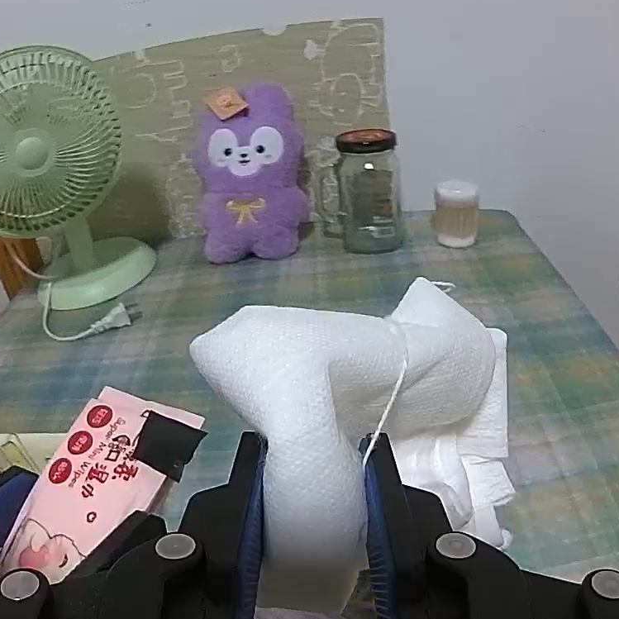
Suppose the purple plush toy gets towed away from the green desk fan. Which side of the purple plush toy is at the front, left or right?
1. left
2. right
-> 2
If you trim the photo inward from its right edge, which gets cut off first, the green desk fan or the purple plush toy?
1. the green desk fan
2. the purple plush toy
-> 2
